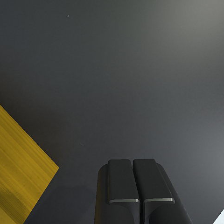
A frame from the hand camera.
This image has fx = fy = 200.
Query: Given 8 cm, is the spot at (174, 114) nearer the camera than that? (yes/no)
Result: no
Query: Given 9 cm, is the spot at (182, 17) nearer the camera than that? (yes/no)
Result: no
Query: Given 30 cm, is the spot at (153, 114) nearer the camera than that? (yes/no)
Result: yes
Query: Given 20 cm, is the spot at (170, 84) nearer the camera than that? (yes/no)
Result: yes
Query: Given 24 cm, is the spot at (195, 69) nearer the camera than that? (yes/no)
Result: yes
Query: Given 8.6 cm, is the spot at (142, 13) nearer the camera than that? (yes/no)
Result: no
